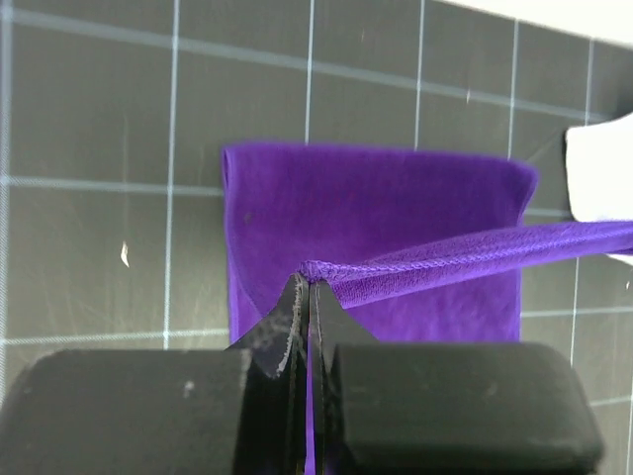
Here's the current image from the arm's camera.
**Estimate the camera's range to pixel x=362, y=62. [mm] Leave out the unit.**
333

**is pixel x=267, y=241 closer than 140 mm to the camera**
No.

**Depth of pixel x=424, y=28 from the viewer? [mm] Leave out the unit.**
351

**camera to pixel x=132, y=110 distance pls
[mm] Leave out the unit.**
277

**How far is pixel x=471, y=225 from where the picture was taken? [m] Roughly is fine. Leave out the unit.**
0.37

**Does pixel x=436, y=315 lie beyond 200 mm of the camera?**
Yes.

